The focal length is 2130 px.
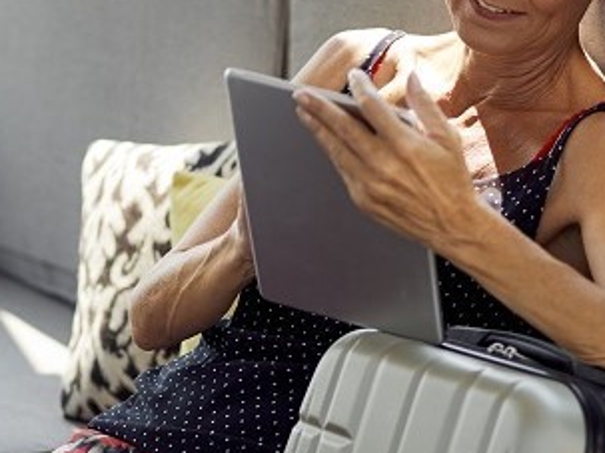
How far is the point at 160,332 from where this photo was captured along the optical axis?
235 centimetres

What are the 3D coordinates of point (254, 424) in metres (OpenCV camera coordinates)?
(-0.05, 0.21, 2.26)

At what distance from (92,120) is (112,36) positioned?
0.13 meters

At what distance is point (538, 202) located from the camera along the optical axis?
2.15 m

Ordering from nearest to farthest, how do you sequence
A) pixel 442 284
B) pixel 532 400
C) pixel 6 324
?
pixel 532 400, pixel 442 284, pixel 6 324

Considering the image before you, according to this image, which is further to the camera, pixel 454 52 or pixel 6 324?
pixel 6 324

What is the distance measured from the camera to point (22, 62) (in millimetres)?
3380

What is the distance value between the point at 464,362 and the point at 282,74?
1109 mm

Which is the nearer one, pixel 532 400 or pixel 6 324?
pixel 532 400

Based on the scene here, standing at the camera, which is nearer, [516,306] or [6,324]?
[516,306]

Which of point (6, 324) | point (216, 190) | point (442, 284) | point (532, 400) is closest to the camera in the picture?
point (532, 400)

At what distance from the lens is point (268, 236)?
2088mm

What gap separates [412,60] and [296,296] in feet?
1.40

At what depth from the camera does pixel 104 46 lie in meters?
3.20

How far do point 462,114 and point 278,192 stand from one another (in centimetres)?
36

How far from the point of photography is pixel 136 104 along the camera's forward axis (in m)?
3.14

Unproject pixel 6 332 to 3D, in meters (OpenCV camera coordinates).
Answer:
(-0.44, 0.16, 3.17)

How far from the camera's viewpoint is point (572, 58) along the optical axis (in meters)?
2.27

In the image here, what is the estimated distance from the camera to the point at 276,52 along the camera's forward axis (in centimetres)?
292

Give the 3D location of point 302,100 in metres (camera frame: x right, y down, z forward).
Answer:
(0.00, -0.11, 1.94)

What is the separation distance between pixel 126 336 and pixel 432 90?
600 millimetres

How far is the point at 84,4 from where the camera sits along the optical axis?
3.25 m

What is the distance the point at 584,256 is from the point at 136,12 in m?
1.17
